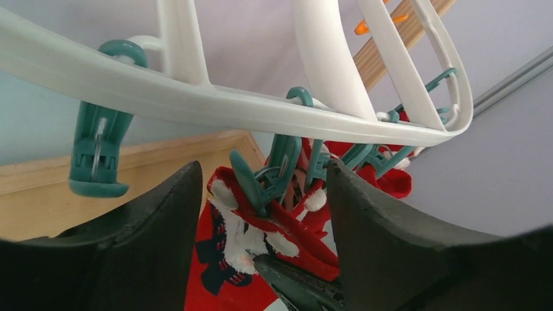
After exchanging the positions of the teal clothespin at [262, 183] and the teal clip at [102, 123], would the camera see the teal clip at [102, 123] as the more distant of the two?
yes
If both were the same real size, which would look bigger in the photo: the teal clip at [102, 123] or the teal clothespin at [262, 183]?
the teal clip
To set a cup down right next to the teal clip at [102, 123], which side of the image should it go on, right or left?
left
If the teal clip at [102, 123] were moved to the opposite side of the gripper, would it then be to the left of the gripper from the camera's view?
no
